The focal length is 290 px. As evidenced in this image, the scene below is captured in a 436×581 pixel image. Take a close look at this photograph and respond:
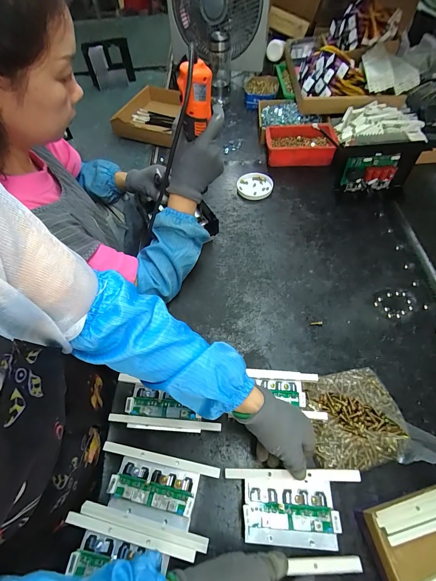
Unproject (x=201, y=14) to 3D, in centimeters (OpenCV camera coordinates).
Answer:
(-6.2, -100.4, 106.2)

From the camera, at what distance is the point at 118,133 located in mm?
997

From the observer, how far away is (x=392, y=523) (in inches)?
15.91

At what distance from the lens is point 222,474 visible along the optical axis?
18.36 inches

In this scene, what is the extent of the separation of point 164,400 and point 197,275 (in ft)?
0.969

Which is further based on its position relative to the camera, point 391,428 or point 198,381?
point 391,428

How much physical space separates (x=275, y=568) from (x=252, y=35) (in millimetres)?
1498

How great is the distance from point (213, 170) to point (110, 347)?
1.189 feet

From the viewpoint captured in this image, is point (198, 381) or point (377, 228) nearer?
point (198, 381)

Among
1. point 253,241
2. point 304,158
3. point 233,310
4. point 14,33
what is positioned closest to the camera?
point 14,33

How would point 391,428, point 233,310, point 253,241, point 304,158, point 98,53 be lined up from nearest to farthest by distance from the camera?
point 391,428, point 233,310, point 253,241, point 304,158, point 98,53

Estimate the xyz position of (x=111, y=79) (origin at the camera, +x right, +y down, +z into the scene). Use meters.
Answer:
(-0.452, -0.891, 1.222)

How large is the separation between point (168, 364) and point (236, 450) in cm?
24.5

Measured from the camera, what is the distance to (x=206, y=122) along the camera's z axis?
1.566 feet

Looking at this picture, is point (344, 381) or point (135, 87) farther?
point (135, 87)

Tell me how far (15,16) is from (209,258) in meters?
0.493

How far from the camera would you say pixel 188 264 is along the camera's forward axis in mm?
582

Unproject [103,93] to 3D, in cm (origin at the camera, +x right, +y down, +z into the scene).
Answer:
(-47.8, -82.1, 120.4)

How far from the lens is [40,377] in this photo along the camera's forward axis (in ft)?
0.775

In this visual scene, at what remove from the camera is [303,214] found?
30.63 inches

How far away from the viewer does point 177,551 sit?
0.371 meters

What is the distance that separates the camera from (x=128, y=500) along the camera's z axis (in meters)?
0.410

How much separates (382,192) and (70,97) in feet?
2.544
